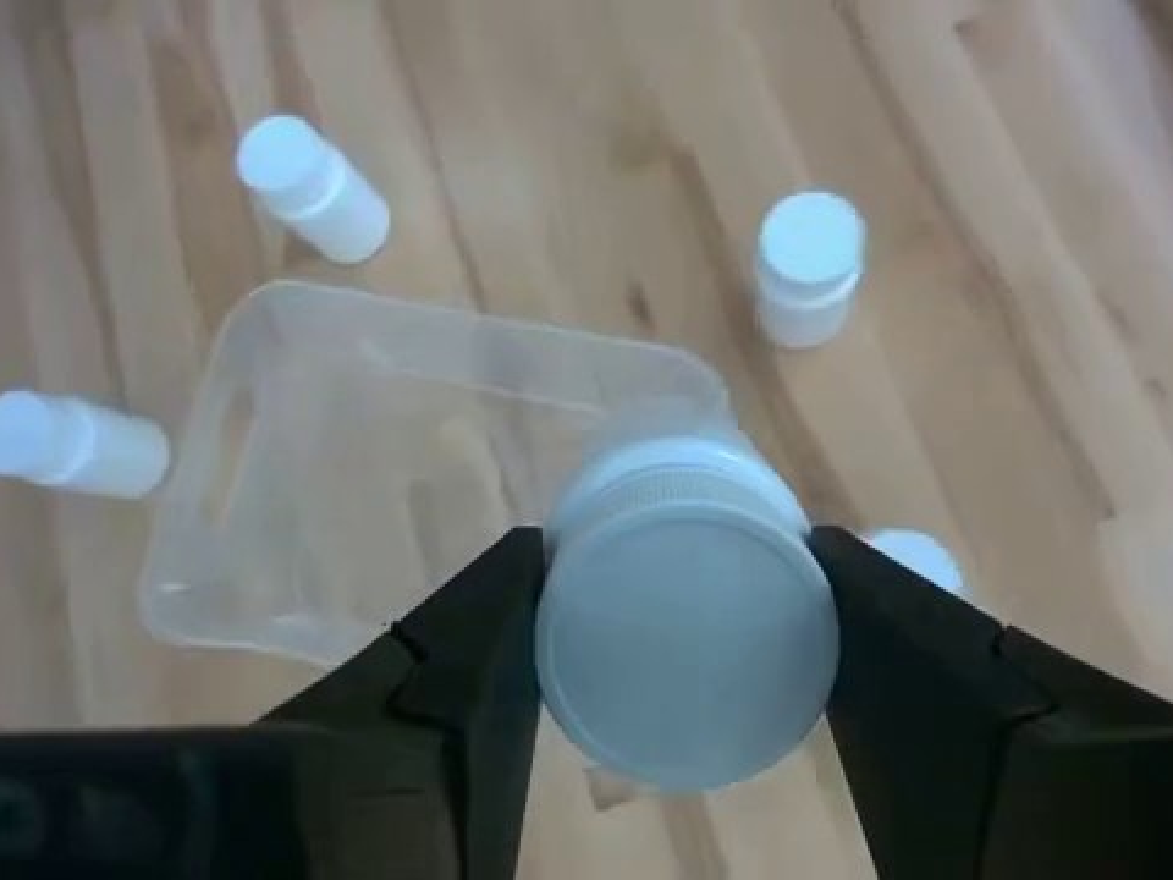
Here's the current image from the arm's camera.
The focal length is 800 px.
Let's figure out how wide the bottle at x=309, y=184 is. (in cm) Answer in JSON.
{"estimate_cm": 4.0}
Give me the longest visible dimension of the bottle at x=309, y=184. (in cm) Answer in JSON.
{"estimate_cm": 7.6}
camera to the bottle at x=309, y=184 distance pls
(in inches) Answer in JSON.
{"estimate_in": 13.4}
